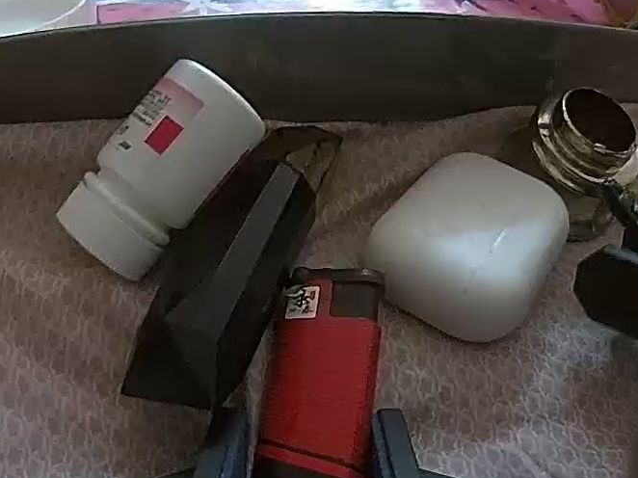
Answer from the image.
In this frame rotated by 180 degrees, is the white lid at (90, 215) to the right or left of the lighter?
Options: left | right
right
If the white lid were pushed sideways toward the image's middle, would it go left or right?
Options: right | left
right
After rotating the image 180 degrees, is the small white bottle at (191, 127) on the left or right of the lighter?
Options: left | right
right
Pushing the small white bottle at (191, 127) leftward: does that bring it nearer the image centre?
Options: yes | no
no
